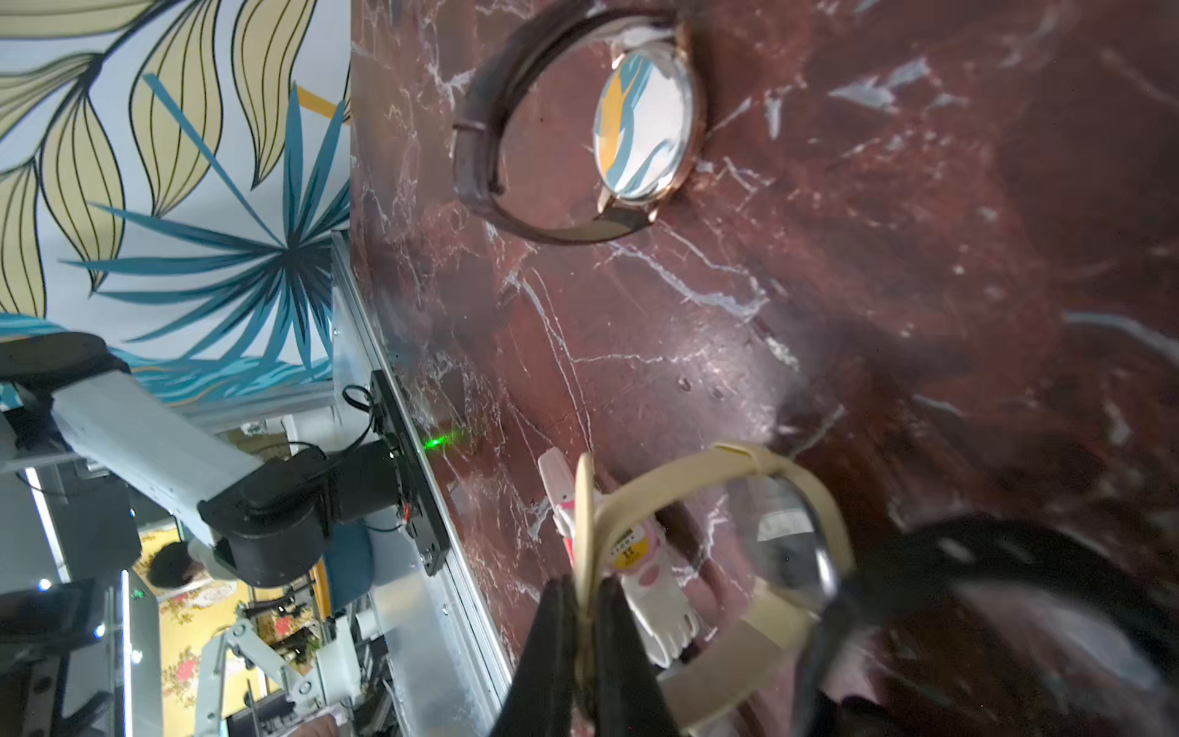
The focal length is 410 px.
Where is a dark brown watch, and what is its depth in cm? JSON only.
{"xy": [648, 124], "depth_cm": 11.8}
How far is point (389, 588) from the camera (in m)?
0.61
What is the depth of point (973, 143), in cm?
7.6
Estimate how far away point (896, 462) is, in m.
0.09
